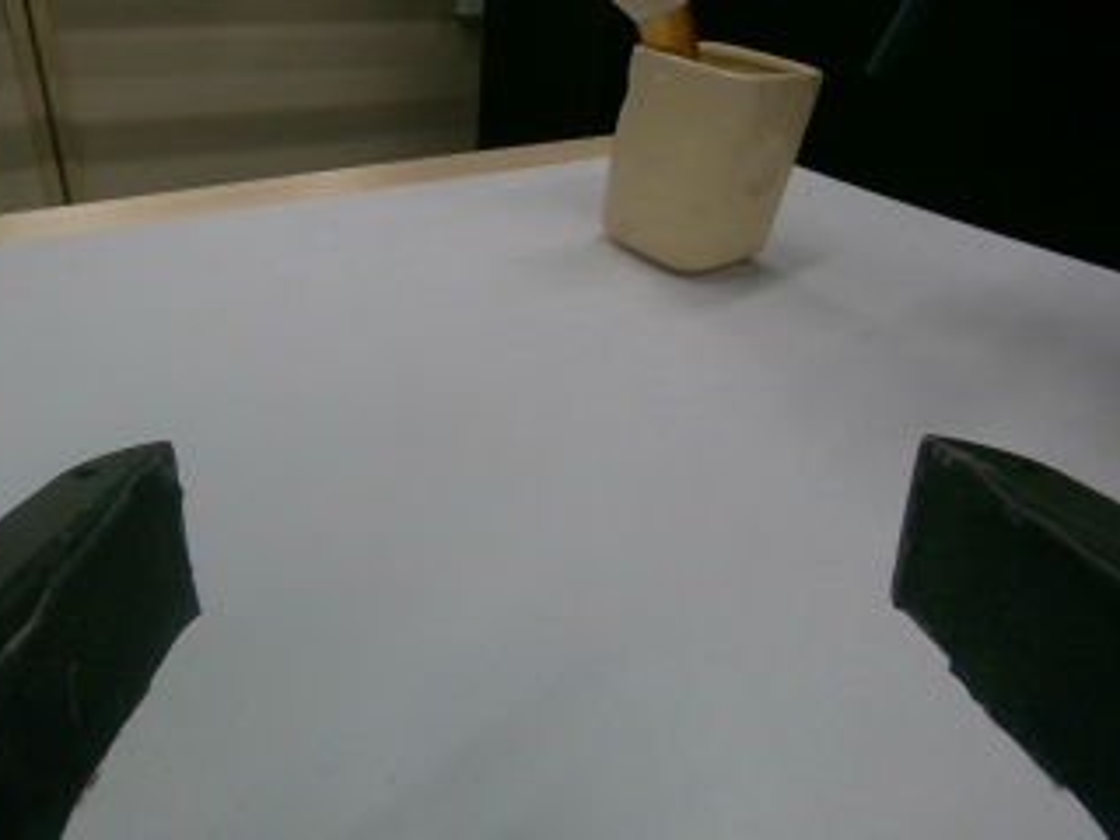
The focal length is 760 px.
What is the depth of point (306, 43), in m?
1.527
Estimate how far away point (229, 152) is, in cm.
154.3
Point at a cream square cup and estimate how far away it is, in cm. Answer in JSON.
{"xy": [715, 113], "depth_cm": 37.9}
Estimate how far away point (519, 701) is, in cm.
19.7
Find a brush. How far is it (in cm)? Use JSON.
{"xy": [663, 33], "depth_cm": 39.4}
